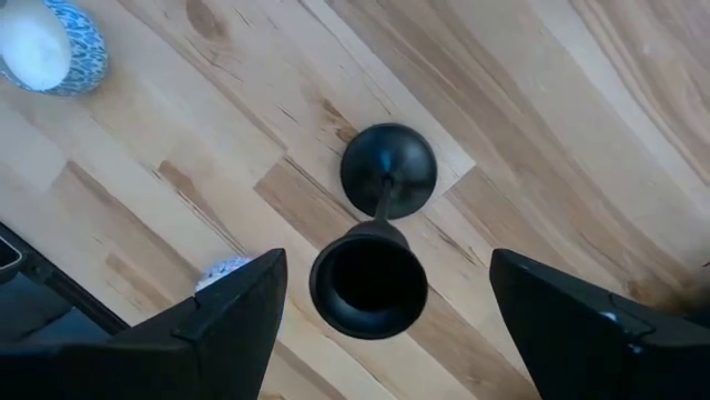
- the candle stick holder at (368, 277) in-plane gripper correction: 0.8 centimeters left, 0.2 centimeters down
- fingertips to the blue-patterned tealight at (52, 46) along approach axis: 15.3 centimeters
- sideways offset of the blue-patterned tealight at (52, 46) from fingertips: 21.0 centimeters left
- Cam view up-or-down from the gripper axis for the blue-patterned tealight at (52, 46): up
